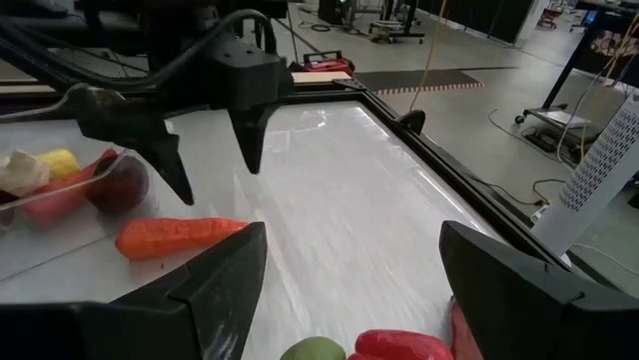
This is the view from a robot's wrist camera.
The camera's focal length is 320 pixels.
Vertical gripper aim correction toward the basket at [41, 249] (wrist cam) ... Down.
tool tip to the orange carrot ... 27.7 cm.
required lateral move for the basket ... Left.
